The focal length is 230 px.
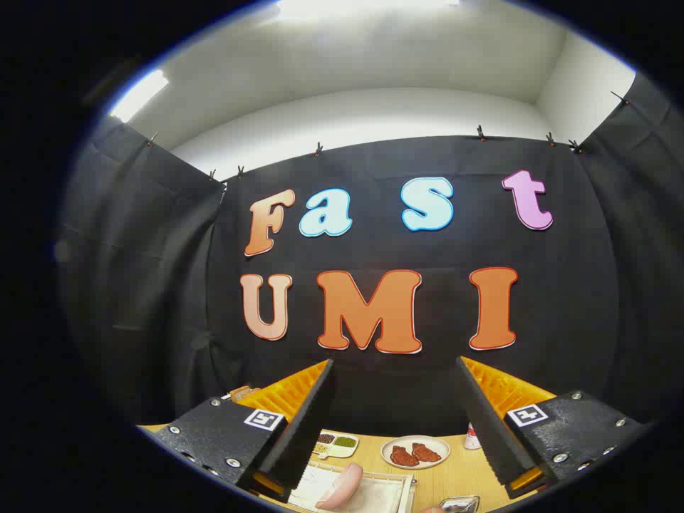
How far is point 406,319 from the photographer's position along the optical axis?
65.7cm

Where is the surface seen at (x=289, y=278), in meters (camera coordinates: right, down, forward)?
(-0.199, 0.093, 0.860)

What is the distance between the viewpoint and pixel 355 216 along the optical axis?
83.3 cm

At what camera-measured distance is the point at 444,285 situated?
2.113 ft

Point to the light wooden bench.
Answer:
(462,474)

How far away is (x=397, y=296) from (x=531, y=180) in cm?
71.7

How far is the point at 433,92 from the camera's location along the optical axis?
3.441 feet

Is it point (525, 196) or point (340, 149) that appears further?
point (340, 149)

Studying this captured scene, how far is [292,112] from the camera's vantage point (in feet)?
4.487

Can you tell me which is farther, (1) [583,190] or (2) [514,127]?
(2) [514,127]

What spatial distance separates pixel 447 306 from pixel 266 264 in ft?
2.296

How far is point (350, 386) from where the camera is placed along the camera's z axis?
2.174 feet

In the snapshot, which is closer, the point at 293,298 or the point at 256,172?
the point at 293,298

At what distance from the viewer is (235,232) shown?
1.061 metres

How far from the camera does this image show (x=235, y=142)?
1481 mm

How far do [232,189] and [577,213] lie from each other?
65.29 inches

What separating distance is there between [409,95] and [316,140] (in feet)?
2.224

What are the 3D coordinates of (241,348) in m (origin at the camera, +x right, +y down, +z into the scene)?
(-0.465, 0.443, 0.884)
